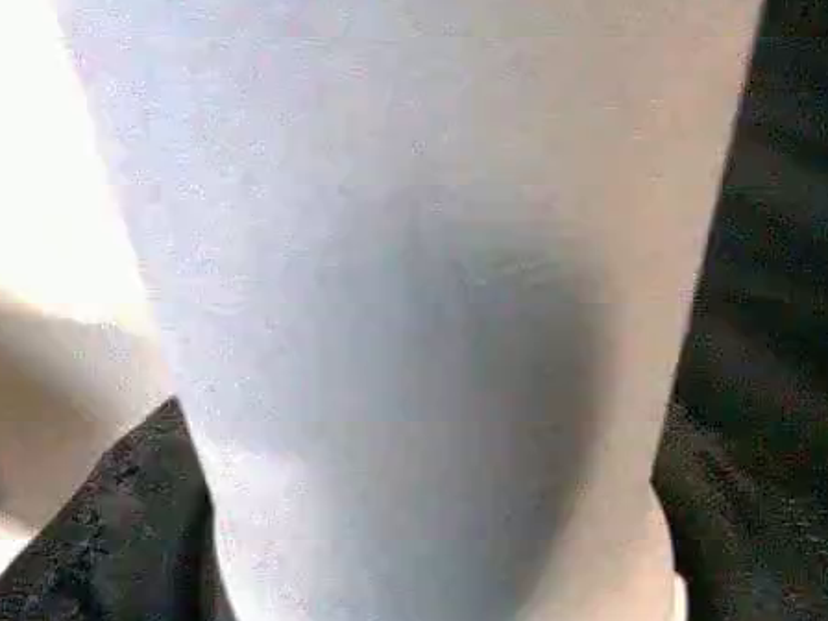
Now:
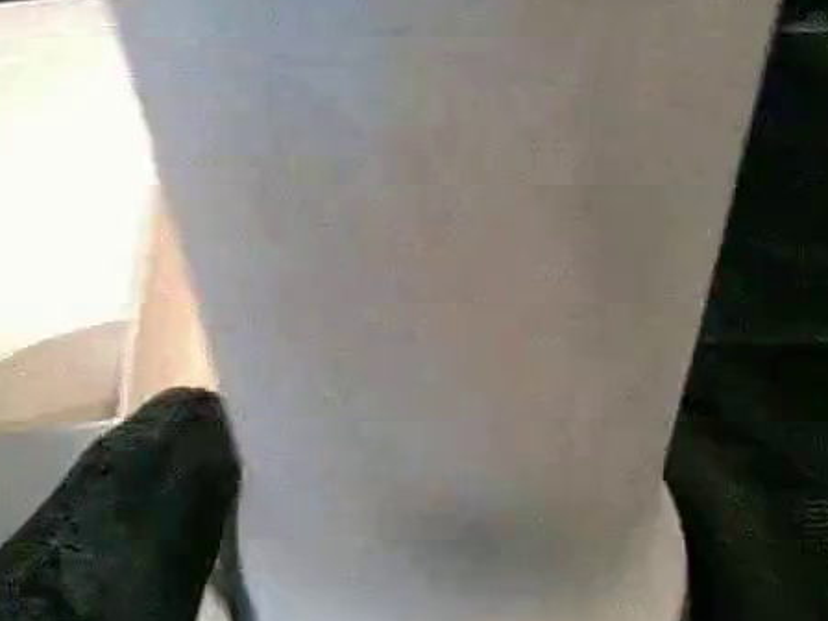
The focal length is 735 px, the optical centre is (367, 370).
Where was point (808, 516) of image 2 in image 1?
on the gripper
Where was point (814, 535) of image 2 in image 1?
on the gripper
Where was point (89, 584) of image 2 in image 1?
on the gripper
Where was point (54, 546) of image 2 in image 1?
on the gripper
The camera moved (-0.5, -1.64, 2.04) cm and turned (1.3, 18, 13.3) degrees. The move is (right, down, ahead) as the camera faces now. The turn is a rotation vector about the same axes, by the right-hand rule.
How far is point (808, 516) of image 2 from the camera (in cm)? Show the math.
In image 1: it moves with the camera, so can't triangulate
Estimated depth ≈ 7.5 cm
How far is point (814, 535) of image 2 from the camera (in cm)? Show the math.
In image 1: it moves with the camera, so can't triangulate
Estimated depth ≈ 7.3 cm
